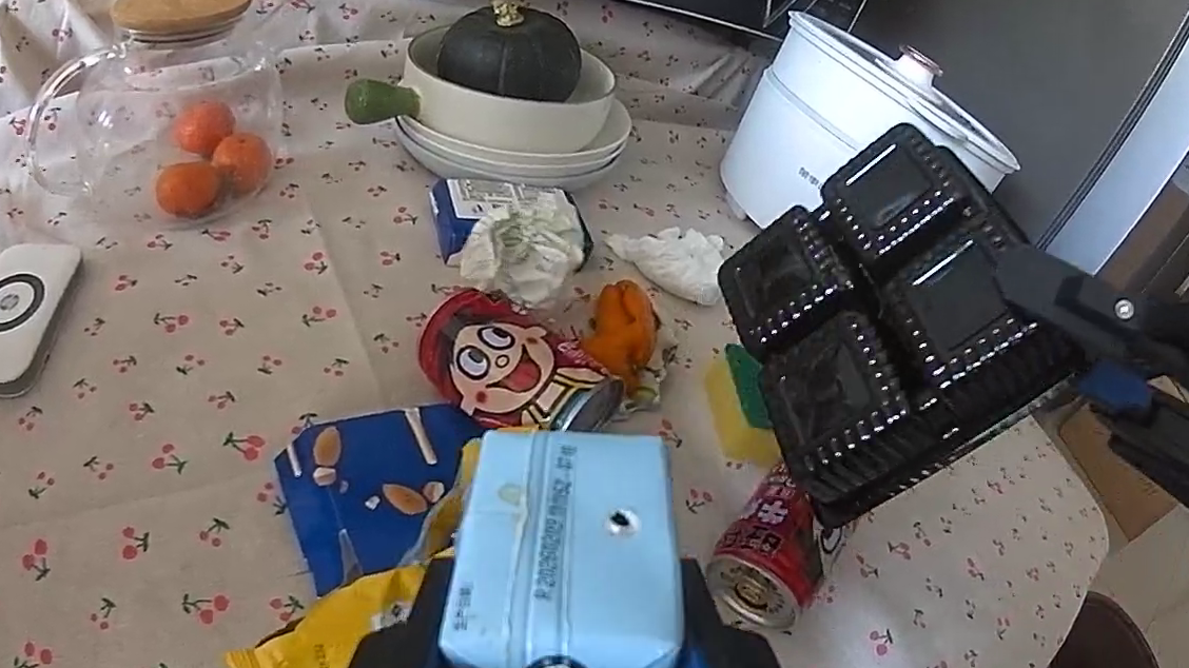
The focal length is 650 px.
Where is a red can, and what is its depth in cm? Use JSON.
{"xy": [486, 355], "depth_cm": 27.1}
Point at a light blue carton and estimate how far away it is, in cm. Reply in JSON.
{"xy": [563, 616], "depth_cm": 9.6}
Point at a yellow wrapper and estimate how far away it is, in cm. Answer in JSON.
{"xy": [311, 654], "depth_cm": 18.9}
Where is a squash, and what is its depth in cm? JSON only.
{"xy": [504, 51], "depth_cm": 37.6}
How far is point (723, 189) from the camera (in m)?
0.550
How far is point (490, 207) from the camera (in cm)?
37.8
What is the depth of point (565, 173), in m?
0.408
